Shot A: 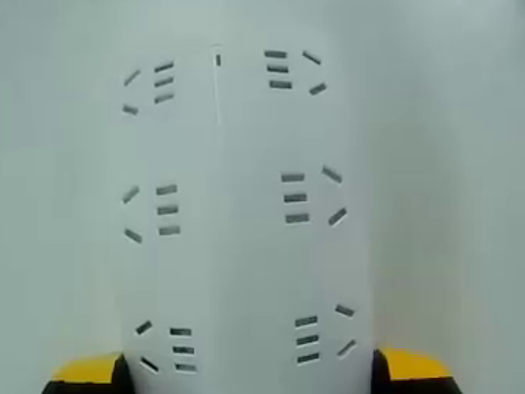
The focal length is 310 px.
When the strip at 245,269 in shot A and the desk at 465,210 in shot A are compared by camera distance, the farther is the desk.
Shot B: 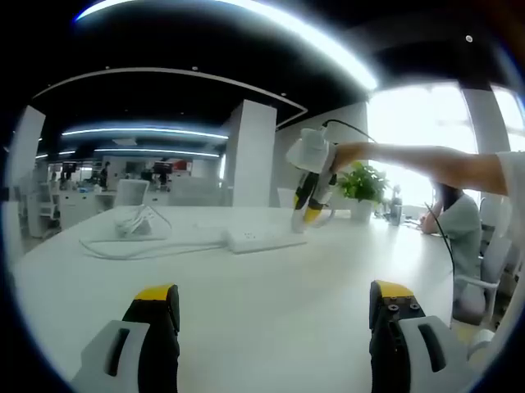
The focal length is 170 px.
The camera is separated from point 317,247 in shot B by 0.388 m.
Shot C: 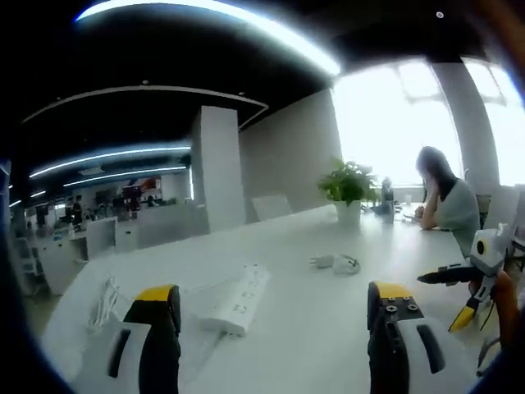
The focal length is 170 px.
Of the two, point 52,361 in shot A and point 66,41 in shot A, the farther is point 66,41 in shot A.
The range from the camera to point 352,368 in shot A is 0.094 m.
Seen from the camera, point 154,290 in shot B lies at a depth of 0.081 m.
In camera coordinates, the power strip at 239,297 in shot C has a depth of 0.297 m.
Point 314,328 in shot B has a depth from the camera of 0.135 m.
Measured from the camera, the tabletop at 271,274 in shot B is 0.246 m away.
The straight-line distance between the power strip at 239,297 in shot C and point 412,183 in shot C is 2.137 m.
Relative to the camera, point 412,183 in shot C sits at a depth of 1.498 m.
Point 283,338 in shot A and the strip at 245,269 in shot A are 0.025 m apart.
